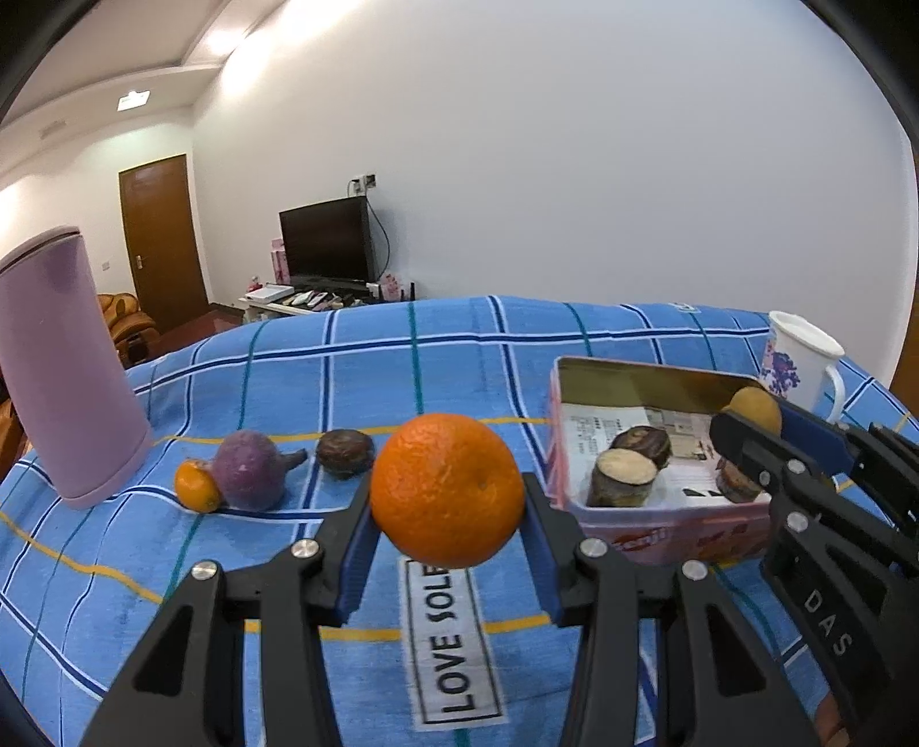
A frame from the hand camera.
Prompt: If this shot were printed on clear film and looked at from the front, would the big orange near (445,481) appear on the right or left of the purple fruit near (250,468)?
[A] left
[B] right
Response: B

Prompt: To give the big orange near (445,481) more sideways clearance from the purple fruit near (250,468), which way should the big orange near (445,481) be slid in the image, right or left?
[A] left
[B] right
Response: B

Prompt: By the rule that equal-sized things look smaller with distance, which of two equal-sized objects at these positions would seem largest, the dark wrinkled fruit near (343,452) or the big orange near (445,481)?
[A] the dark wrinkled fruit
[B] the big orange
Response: B

